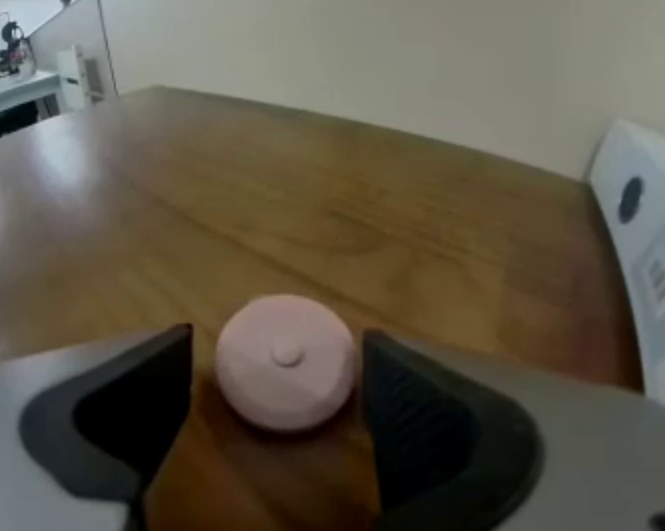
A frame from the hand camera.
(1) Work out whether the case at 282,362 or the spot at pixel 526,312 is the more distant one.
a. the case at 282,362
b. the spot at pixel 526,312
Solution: b. the spot at pixel 526,312
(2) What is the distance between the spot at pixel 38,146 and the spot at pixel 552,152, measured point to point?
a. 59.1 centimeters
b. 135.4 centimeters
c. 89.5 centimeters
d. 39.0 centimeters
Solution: a. 59.1 centimeters
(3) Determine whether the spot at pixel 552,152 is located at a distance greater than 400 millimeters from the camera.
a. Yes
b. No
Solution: b. No
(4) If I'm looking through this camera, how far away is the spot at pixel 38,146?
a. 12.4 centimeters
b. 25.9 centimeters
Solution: b. 25.9 centimeters
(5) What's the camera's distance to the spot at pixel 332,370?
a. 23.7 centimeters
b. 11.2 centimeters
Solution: b. 11.2 centimeters
